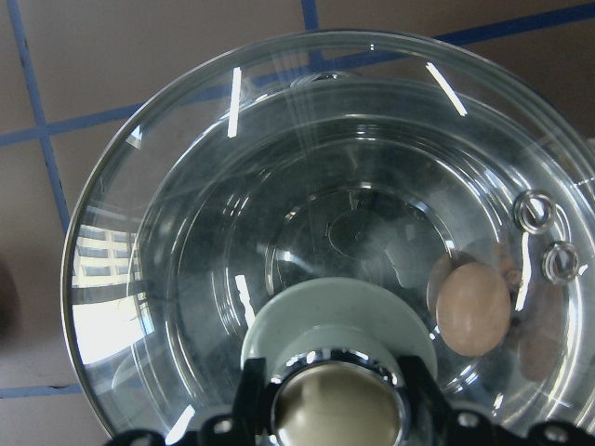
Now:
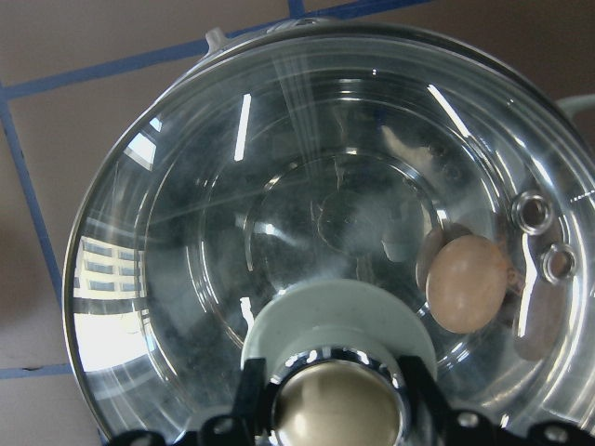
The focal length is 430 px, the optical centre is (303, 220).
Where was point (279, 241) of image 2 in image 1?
[297, 267]
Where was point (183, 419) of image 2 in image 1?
hidden
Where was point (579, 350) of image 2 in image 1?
[578, 370]
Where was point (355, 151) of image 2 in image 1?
[369, 186]
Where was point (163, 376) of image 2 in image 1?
[191, 393]
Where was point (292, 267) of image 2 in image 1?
hidden
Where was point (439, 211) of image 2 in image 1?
[447, 241]
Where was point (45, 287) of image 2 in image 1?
hidden
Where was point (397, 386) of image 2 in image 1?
moved
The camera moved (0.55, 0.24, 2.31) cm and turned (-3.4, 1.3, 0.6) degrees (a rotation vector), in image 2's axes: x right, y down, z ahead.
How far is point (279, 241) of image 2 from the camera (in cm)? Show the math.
In image 1: (297, 267)
Lens distortion: small
Corrected for the turn = (297, 267) rotated by (3.4, -1.3, -0.6) degrees = (288, 241)
Disparity in x = 288 - 279 = 9 px, too small to triangulate
Depth ≈ 29.5 cm
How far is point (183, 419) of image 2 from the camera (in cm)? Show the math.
In image 1: hidden, so can't triangulate
Depth ≈ 23.2 cm
